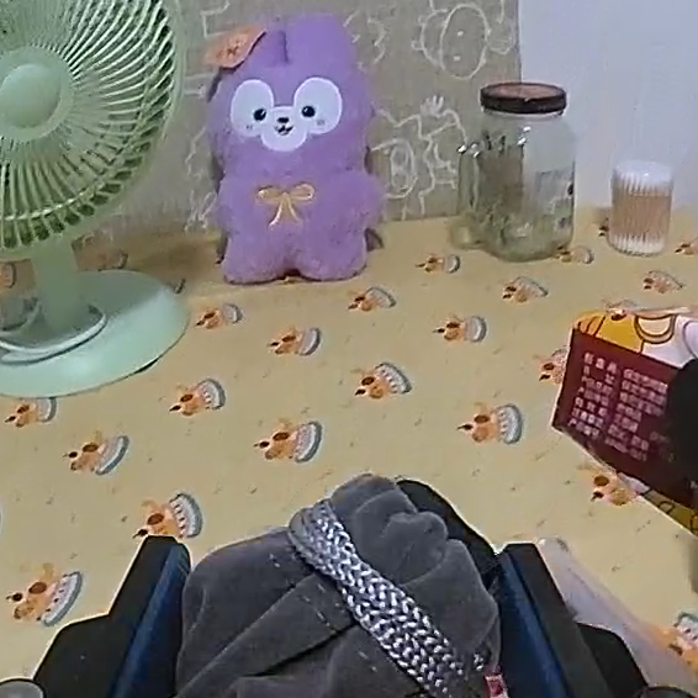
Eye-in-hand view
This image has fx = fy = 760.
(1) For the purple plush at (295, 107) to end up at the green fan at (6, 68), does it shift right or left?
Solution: left
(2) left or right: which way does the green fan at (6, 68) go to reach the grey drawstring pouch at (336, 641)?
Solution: right
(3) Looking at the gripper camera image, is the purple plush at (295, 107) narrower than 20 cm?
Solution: yep
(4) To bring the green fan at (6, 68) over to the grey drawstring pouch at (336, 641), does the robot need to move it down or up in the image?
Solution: down
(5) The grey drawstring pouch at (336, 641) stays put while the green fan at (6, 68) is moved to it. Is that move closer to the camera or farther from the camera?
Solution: closer
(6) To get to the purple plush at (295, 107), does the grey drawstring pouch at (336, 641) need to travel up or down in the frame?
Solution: up
